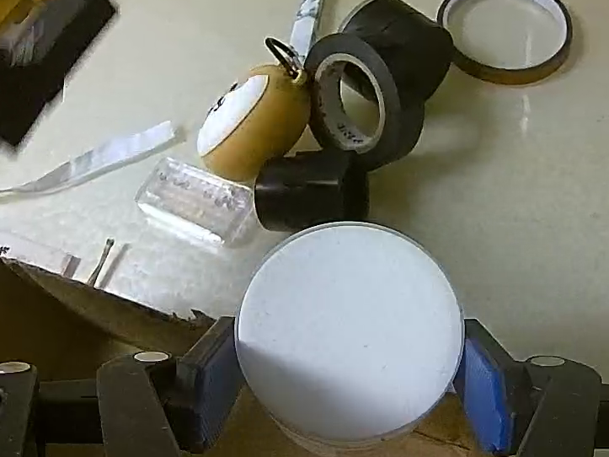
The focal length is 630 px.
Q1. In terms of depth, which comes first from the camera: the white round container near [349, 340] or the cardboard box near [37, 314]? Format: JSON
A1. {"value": "white round container"}

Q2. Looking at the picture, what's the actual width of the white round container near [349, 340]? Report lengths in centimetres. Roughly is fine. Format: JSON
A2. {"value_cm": 5}

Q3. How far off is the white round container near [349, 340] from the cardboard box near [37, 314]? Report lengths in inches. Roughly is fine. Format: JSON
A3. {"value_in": 9}

